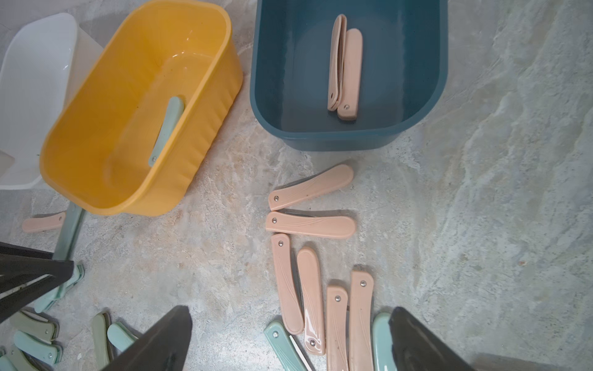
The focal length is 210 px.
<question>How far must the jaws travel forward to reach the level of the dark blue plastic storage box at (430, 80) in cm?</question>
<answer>13.4 centimetres</answer>
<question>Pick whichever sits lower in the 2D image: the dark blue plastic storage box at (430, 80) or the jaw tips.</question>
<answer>the jaw tips</answer>
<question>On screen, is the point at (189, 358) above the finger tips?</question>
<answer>no</answer>
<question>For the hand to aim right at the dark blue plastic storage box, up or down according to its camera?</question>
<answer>up</answer>
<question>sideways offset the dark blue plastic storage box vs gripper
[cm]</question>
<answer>right: 11.7 centimetres</answer>
